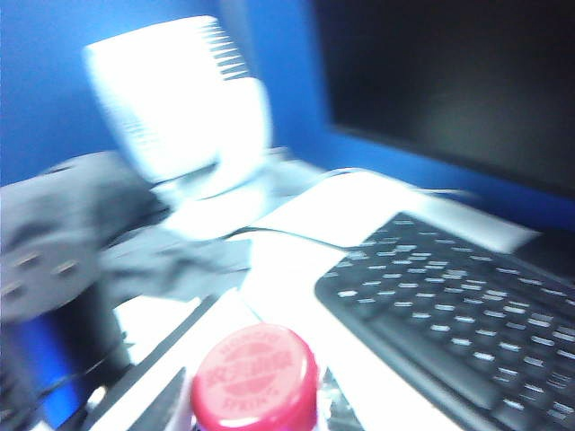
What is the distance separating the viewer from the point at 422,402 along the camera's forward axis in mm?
304

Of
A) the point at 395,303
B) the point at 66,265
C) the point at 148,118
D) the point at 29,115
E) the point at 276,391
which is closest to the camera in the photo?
the point at 276,391

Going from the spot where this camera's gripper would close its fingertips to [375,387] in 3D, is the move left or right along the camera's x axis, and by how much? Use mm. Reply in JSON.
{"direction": "right", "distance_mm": 73}

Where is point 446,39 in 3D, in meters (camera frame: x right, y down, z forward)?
(0.106, -0.121, 0.282)

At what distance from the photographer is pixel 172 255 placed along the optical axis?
452mm

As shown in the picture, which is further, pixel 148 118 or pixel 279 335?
pixel 148 118

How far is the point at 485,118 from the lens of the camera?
0.961 feet

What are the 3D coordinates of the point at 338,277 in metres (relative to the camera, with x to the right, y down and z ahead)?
(0.044, 0.061, 0.394)

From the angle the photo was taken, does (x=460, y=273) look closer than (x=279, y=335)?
No

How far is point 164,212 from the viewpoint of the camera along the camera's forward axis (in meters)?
0.566

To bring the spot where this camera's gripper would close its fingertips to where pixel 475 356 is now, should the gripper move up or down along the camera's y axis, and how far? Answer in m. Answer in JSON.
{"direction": "down", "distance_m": 0.067}

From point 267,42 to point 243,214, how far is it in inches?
11.22

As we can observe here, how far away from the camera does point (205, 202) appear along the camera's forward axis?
23.04 inches

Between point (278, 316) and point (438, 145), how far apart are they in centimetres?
21.2

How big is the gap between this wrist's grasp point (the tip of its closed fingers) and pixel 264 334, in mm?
10

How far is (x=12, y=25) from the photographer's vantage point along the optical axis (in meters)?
0.492

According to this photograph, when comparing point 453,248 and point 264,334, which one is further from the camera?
point 453,248

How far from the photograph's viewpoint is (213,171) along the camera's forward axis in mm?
563

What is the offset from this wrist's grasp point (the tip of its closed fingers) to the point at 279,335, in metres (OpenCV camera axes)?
(0.006, -0.007, 0.006)

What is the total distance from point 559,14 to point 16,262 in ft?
1.058

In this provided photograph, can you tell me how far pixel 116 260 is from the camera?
1.448 ft

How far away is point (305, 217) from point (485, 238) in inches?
8.16

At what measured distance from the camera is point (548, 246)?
0.398 metres

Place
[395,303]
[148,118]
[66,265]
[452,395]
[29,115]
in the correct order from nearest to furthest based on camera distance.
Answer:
1. [66,265]
2. [452,395]
3. [395,303]
4. [148,118]
5. [29,115]

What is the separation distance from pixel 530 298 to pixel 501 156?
11.7 centimetres

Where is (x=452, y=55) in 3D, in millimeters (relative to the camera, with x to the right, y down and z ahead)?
(111, -111, 286)

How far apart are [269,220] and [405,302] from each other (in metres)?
0.225
